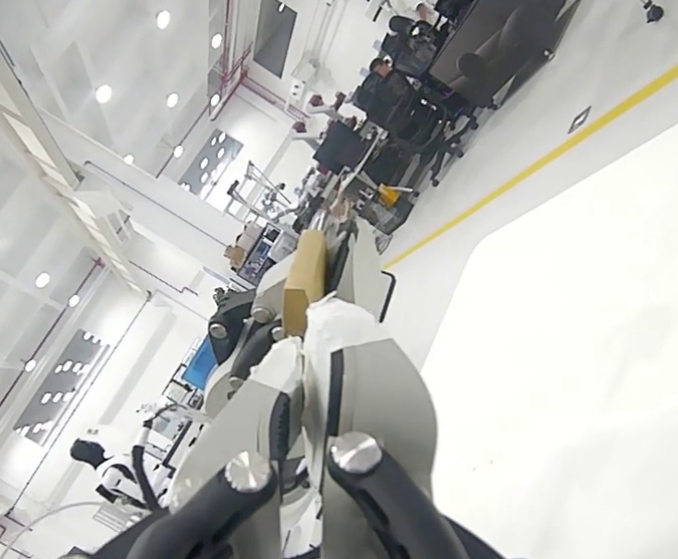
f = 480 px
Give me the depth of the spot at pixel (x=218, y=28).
From the viewpoint of this photo, the spot at pixel (x=218, y=28) is 7223mm away.
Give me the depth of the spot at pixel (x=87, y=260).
From the viewpoint of this photo, the spot at pixel (x=87, y=260) is 6978mm away.
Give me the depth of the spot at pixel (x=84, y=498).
From the viewpoint of this photo, the spot at pixel (x=84, y=498) is 5982mm away.
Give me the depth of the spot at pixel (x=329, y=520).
From the viewpoint of this photo, the spot at pixel (x=329, y=520) is 95mm away.
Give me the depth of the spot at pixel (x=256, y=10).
From the viewpoint of this photo, the spot at pixel (x=256, y=10) is 7413mm away.
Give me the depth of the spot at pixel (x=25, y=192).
From the viewpoint of this photo, the spot at pixel (x=25, y=192) is 5629mm away.
